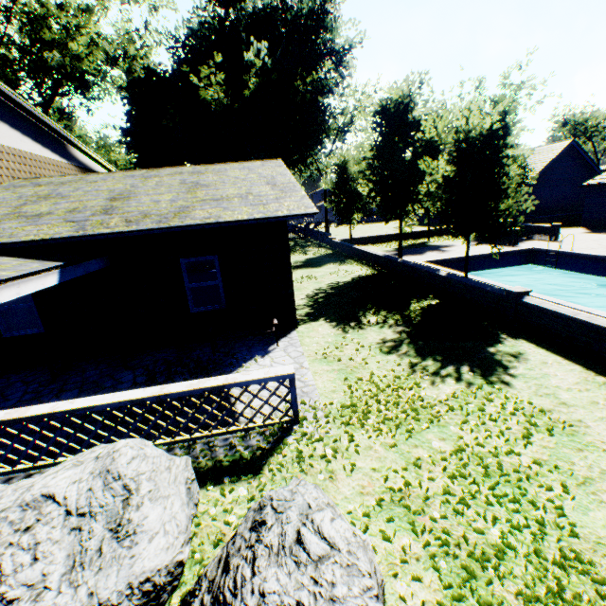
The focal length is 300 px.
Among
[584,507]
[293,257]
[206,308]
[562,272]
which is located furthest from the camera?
[293,257]

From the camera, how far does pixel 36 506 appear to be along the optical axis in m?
2.54

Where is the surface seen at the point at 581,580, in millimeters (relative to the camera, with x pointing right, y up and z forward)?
(2588, -2580, 2812)

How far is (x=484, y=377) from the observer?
20.1 feet

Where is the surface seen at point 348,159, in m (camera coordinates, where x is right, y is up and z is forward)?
(3.49, 10.90, 23.03)

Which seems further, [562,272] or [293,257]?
[293,257]

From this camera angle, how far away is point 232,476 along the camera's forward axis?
4.36 metres

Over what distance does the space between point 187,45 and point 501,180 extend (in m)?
54.5

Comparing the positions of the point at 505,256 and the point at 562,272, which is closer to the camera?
the point at 562,272

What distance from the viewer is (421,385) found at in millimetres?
6059

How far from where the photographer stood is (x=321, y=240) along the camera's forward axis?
3222cm

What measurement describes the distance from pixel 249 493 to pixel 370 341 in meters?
5.12

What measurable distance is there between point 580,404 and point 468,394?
5.57 ft

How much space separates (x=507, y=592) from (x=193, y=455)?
417cm

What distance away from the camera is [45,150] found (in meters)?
14.1

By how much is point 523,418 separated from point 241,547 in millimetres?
4632

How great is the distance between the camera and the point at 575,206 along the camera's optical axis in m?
32.3

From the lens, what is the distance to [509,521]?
3.35 meters

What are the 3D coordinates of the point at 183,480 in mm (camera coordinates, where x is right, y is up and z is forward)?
(-1286, -1905, 3252)

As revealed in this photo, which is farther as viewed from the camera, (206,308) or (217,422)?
(206,308)

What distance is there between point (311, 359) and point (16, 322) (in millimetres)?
11368

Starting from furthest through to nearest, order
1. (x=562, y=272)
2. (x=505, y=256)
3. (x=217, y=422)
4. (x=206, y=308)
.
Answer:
(x=505, y=256)
(x=562, y=272)
(x=206, y=308)
(x=217, y=422)

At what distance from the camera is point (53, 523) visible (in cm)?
251
